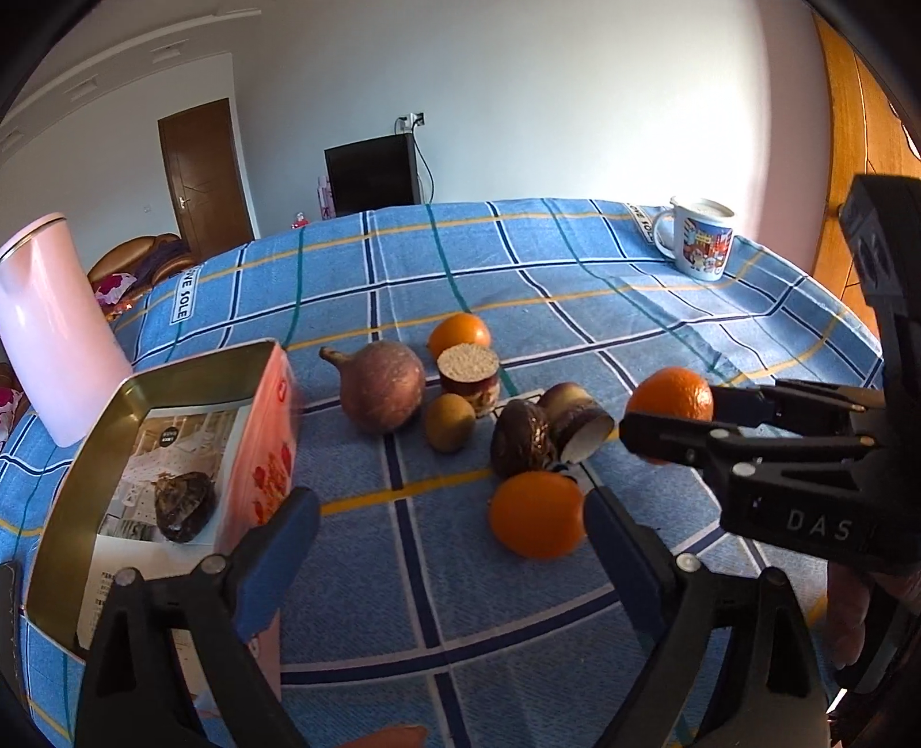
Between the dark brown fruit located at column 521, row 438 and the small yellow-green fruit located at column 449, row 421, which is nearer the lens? the dark brown fruit
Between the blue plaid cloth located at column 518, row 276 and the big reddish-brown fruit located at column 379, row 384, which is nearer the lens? the big reddish-brown fruit
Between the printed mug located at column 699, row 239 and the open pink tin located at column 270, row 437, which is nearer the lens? the open pink tin
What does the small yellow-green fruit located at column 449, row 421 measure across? 26 millimeters
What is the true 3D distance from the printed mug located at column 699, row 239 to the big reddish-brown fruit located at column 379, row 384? 419 millimeters
